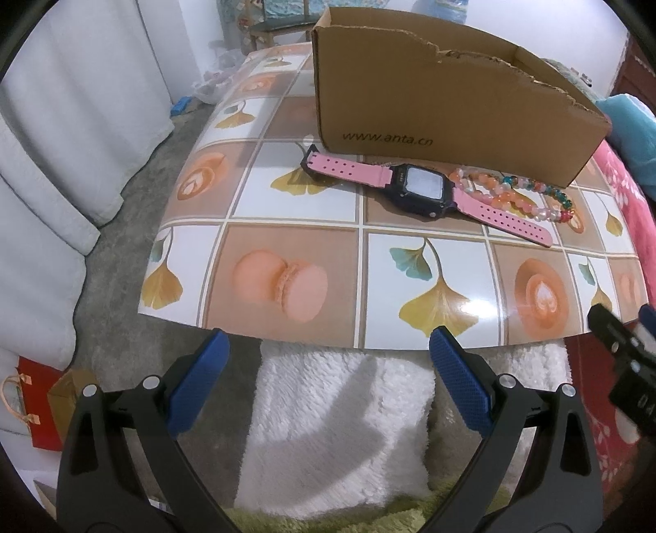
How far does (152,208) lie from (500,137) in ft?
3.581

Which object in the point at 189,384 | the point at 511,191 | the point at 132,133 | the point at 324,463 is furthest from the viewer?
the point at 132,133

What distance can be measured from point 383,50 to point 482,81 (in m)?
0.080

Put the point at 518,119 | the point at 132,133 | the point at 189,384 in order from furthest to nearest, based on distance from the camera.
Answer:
the point at 132,133, the point at 518,119, the point at 189,384

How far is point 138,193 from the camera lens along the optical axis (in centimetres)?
86.5

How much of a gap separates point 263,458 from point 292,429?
32mm

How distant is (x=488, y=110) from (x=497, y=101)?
0.040 feet

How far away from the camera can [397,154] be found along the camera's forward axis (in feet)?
0.680

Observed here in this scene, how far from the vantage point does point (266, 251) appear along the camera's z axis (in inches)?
6.45

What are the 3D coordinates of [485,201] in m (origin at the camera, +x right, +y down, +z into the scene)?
(0.132, -0.051, 0.181)

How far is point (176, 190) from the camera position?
0.670 feet

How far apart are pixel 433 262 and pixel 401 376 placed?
76 mm

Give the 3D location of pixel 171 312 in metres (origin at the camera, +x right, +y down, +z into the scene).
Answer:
(-0.108, 0.035, 0.145)

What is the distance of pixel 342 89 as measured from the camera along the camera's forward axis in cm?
15.3

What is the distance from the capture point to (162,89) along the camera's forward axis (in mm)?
987

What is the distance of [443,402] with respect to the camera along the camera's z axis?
0.135 m

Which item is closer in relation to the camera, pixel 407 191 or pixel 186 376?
pixel 186 376

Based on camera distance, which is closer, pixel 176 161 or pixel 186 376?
pixel 186 376

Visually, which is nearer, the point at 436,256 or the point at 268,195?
the point at 436,256

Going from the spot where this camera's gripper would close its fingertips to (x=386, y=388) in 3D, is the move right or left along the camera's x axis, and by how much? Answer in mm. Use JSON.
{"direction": "right", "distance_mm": 34}

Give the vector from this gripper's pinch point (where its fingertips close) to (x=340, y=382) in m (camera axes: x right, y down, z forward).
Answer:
(0.006, 0.037, 0.007)

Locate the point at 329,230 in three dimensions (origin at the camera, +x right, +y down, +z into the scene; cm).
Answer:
(0.0, -2.1, 17.0)

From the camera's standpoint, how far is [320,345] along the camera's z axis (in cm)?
13.7

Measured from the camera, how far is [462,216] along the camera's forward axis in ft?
0.569

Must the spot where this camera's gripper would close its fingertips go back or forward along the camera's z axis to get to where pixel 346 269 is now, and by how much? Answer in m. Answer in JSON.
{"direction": "forward", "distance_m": 0.026}

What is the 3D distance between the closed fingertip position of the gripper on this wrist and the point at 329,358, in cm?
2.5

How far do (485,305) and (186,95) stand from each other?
1825 mm
